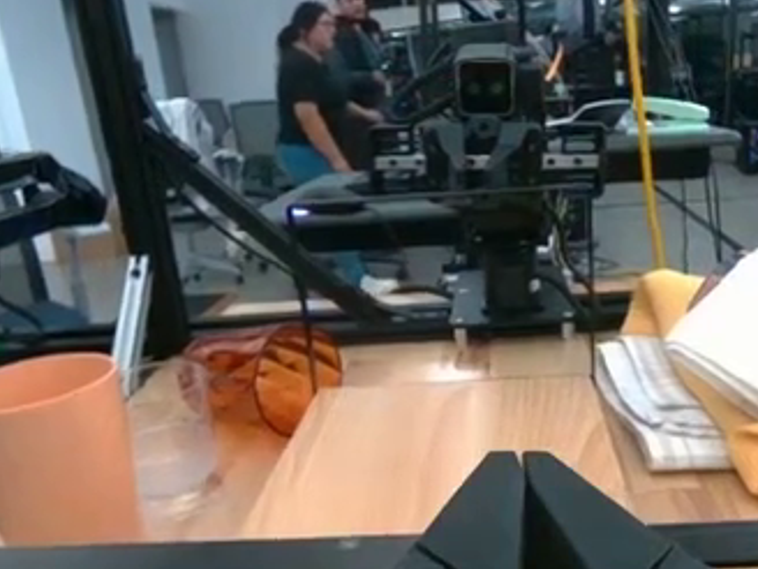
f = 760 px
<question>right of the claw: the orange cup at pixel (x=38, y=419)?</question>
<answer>No.</answer>
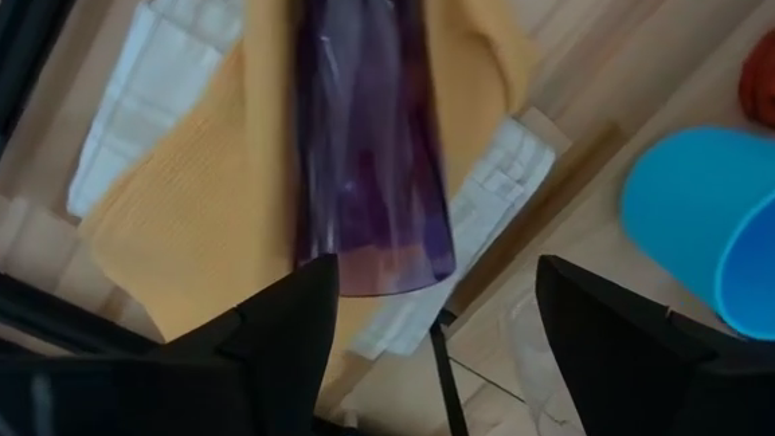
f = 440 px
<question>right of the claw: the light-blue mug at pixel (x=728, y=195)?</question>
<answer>Yes.</answer>
